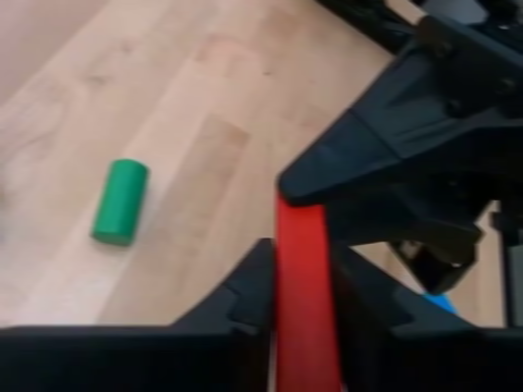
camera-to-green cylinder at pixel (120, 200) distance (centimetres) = 26.2
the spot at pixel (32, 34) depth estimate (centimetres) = 31.0
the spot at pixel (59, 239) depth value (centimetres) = 25.6
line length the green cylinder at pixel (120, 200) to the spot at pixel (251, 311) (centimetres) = 22.3
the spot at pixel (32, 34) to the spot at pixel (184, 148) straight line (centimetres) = 16.4
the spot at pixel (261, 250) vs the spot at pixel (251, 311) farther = spot at pixel (261, 250)
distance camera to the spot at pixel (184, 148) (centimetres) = 32.9
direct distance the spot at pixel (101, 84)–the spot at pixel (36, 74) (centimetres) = 5.0
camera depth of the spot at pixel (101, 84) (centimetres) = 31.9
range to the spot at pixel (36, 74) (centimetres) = 29.7
